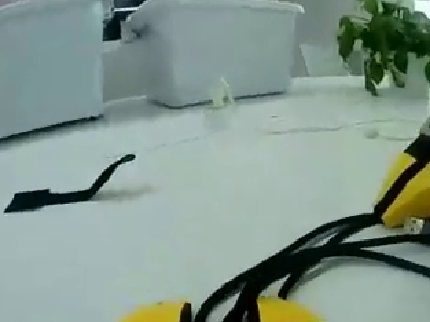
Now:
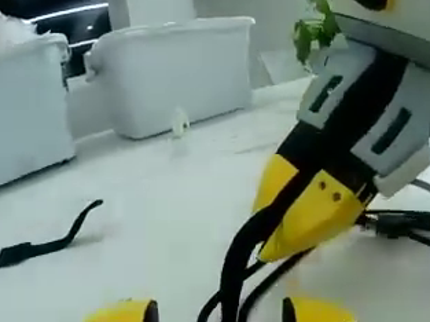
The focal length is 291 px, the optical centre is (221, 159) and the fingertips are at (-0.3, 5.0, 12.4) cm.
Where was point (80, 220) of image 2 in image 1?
[106, 174]
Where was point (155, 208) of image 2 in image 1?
[190, 174]
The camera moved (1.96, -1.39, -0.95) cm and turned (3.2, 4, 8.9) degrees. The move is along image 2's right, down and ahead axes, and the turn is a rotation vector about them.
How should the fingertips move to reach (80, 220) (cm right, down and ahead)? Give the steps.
Same point in image 1: (106, 174)
Lens distortion: too large to triangulate
Depth by eye ≈ 24.0 cm
Right of the camera ≈ -13.0 cm
Down from the camera ≈ 5.6 cm
From the fingertips = (right, down, depth) - fingertips = (-13.0, 5.6, 24.0) - (-0.3, 5.0, 12.4) = (-12.7, 0.6, 11.6) cm
Is that point where the fingertips would close? no
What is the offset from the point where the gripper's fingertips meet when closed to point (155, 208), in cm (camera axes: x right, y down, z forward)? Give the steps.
Same point in image 1: (190, 174)
Lens distortion: too large to triangulate
Depth by eye ≈ 28.2 cm
Right of the camera ≈ -6.6 cm
Down from the camera ≈ 4.9 cm
From the fingertips = (right, down, depth) - fingertips = (-6.6, 4.9, 28.2) - (-0.3, 5.0, 12.4) = (-6.3, -0.1, 15.8) cm
Is that point where the fingertips would close? no
